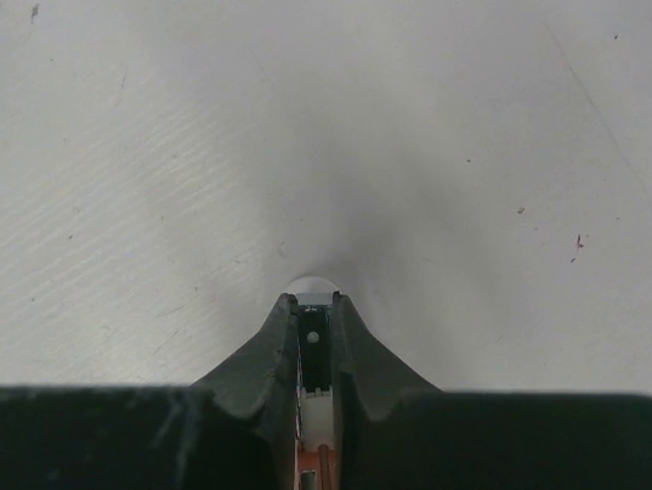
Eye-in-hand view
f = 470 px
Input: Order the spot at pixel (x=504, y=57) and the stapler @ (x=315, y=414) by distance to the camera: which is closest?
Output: the stapler @ (x=315, y=414)
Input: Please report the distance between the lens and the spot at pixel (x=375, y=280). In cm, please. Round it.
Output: about 19 centimetres
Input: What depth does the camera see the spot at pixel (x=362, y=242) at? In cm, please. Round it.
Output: about 19 centimetres
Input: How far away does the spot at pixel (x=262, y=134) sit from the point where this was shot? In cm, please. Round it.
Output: about 19 centimetres
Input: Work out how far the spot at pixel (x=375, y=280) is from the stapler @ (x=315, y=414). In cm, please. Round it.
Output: about 6 centimetres
